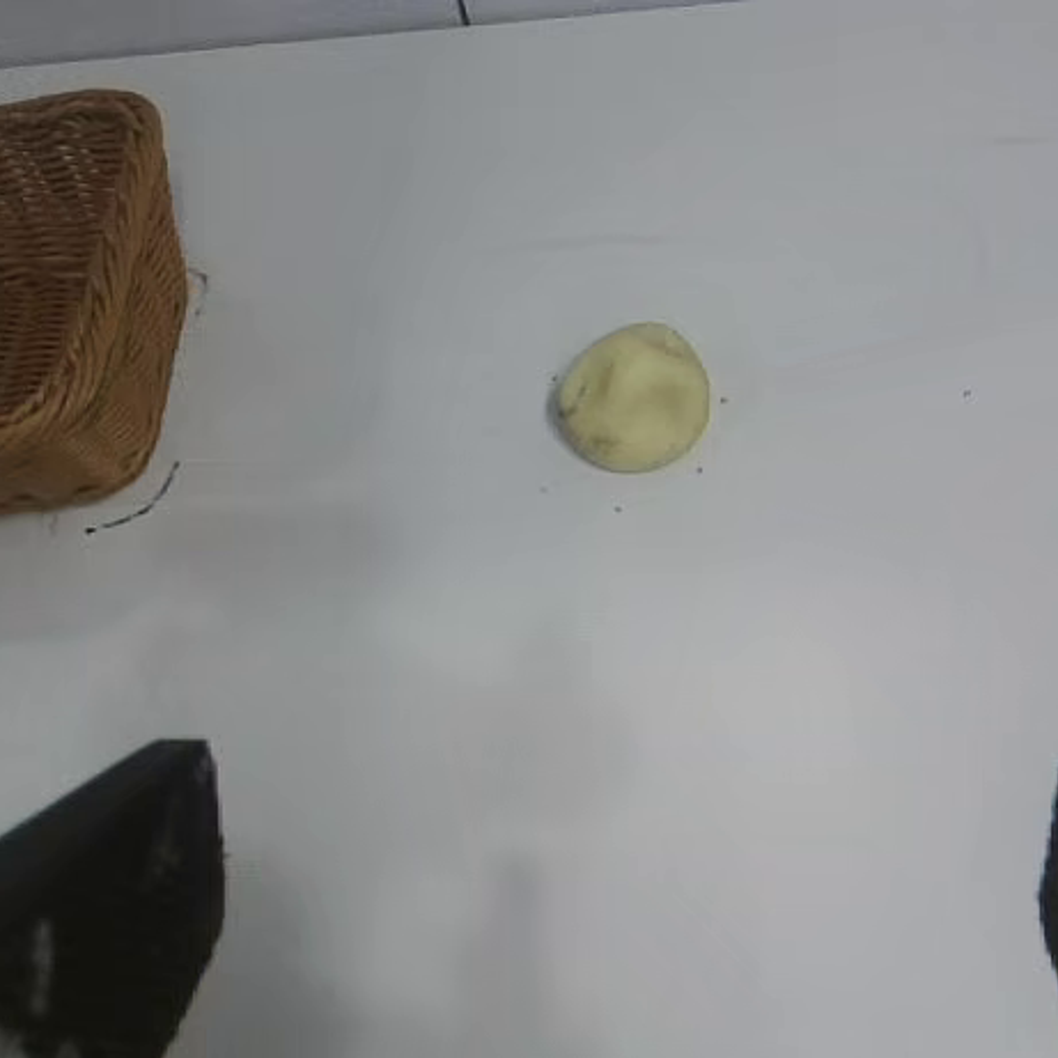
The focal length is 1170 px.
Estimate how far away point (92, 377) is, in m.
0.441
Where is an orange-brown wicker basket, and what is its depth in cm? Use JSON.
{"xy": [40, 265], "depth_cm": 56.5}
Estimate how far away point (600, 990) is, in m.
0.389
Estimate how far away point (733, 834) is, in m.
0.411
